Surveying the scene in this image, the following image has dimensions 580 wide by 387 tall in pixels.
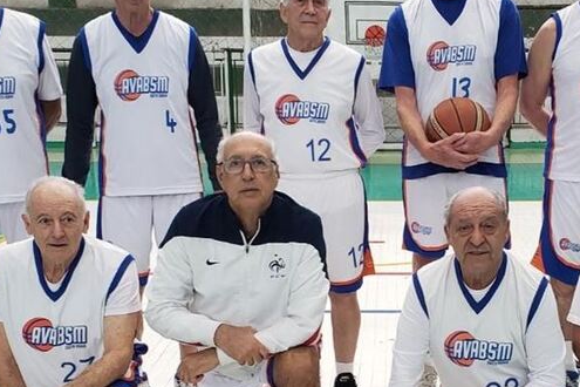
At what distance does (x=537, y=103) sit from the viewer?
3.88 metres

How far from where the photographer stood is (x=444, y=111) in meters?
3.67

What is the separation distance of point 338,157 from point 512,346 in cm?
140

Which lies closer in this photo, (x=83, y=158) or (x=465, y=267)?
(x=465, y=267)

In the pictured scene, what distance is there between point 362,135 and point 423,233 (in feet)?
1.82

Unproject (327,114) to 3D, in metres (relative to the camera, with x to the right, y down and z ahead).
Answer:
(0.17, -0.36, 3.89)

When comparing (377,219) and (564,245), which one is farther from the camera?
(377,219)

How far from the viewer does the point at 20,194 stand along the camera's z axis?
4116mm

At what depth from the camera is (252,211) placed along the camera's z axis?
10.4 ft

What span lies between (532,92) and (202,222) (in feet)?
5.39

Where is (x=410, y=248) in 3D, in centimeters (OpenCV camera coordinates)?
(56, 25, 399)

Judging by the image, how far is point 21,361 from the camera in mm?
3277

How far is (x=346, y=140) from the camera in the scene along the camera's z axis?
13.0 feet

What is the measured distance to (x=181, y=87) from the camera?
404 centimetres

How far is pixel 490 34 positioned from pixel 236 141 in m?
1.36

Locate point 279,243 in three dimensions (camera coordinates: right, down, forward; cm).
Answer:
(-3, 18, 320)

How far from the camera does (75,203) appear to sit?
3193mm

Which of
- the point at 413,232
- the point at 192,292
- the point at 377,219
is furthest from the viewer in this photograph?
the point at 377,219

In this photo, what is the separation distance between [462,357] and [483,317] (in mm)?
159

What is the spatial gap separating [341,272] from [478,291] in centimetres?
120

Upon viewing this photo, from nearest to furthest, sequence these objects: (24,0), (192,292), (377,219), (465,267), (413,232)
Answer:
(465,267), (192,292), (413,232), (377,219), (24,0)

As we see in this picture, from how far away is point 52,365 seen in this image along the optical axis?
10.7 feet
